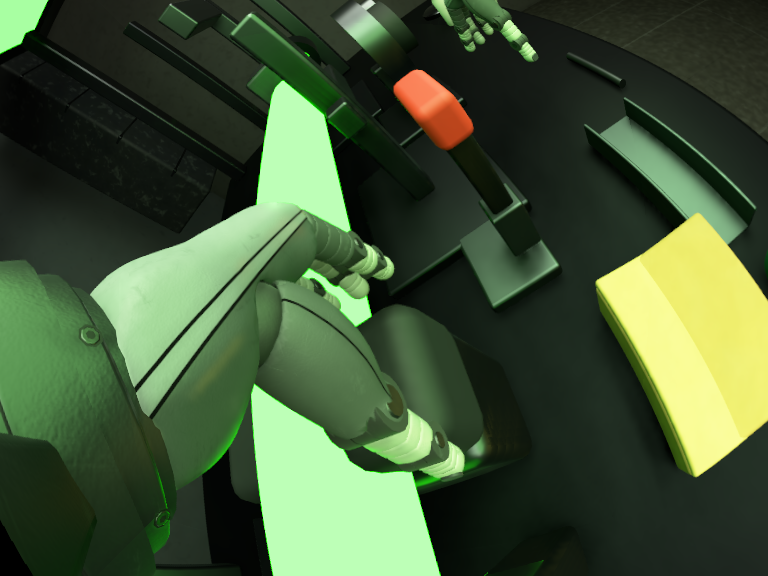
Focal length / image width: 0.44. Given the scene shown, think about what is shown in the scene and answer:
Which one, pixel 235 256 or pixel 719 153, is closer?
pixel 235 256

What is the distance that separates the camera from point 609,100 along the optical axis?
35.4 cm

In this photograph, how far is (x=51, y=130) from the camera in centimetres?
94.2

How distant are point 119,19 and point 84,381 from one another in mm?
2767

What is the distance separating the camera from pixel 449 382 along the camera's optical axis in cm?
16.7

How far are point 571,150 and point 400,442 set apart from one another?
43.2 centimetres

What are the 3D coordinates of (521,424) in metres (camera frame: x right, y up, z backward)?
(0.124, -0.123, -0.271)

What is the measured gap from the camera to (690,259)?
7.75 inches

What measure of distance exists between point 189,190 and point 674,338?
188.2 cm

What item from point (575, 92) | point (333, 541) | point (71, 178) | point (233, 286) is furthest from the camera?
point (71, 178)

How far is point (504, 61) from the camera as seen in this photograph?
52.4 centimetres

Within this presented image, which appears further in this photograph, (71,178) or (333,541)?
(71,178)

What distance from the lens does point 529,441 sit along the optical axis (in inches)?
10.49

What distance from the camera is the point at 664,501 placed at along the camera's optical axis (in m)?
0.178

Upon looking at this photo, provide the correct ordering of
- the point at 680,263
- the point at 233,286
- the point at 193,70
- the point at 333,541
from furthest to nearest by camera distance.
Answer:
the point at 193,70, the point at 680,263, the point at 333,541, the point at 233,286

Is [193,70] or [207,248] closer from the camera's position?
[207,248]

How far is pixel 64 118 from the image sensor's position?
939mm

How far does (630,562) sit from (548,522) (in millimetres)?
96

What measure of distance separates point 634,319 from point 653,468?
0.463 feet

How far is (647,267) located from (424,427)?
243mm

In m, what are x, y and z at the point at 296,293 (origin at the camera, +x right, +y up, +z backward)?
(-0.021, -0.001, -0.080)

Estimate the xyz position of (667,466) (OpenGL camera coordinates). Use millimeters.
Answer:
(247, -156, -191)

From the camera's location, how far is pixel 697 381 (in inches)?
6.46
